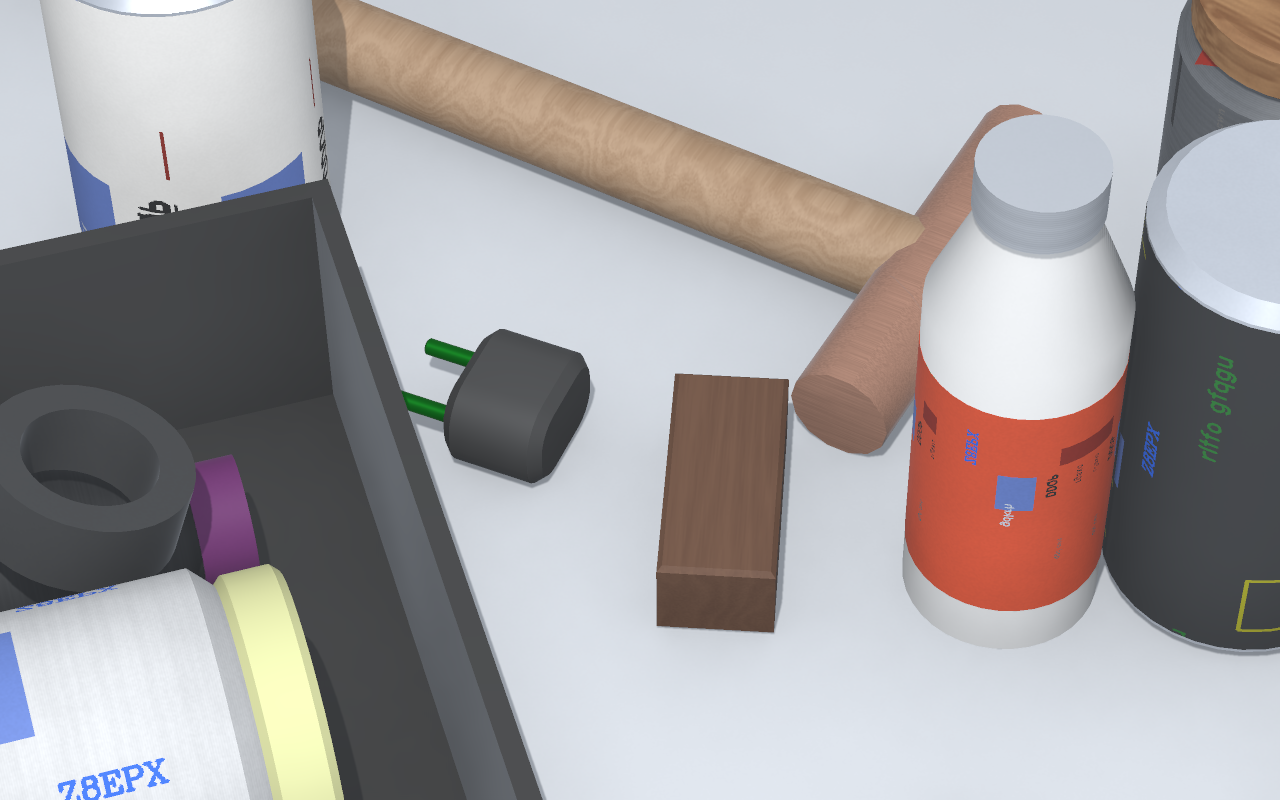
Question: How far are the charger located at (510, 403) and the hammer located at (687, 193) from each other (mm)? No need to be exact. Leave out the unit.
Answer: 90

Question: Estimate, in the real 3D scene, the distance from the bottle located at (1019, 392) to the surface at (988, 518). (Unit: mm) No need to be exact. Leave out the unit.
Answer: 45

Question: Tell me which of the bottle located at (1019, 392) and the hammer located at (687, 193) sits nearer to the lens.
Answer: bottle

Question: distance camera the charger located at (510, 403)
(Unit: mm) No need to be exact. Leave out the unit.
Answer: 892

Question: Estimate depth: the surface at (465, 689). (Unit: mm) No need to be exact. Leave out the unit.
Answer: 796

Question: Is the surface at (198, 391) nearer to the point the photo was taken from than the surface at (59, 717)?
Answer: no

